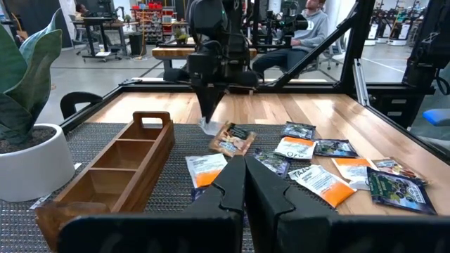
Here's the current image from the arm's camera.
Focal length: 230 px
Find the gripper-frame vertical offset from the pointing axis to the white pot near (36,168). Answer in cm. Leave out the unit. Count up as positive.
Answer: -10
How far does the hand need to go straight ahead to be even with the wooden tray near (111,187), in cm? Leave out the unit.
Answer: 16
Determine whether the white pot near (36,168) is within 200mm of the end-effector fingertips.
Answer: no
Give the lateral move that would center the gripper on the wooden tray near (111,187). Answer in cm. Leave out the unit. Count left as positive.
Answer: 17
